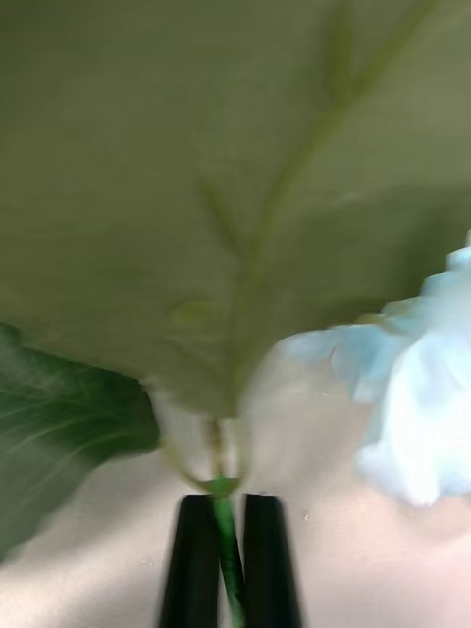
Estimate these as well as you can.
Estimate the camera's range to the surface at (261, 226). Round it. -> 12 cm
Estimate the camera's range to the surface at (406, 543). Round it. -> 13 cm
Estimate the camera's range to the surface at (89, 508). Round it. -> 11 cm
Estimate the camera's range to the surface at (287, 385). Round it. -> 13 cm
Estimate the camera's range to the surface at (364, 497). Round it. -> 13 cm
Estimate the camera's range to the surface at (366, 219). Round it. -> 13 cm
